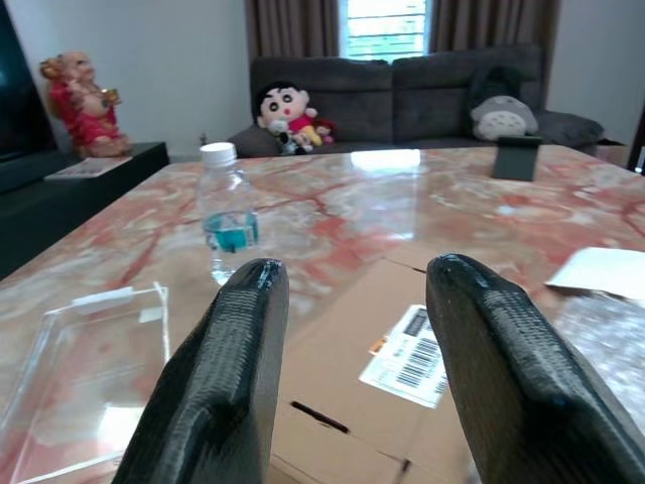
Find the distance between the spot at (186, 273) and the camera. Give it in meters. Leave out the unit. Answer: 0.439
Is it the spot at (374, 337) or the spot at (206, 326) that's closer to the camera? Answer: spot at (206, 326)
What's the distance between the spot at (74, 389) and the spot at (186, 273) (meters)? Leave out the unit. Answer: 0.168
What's the camera depth reading for the spot at (127, 385) (meters)? Leave out the unit. Answer: 0.291
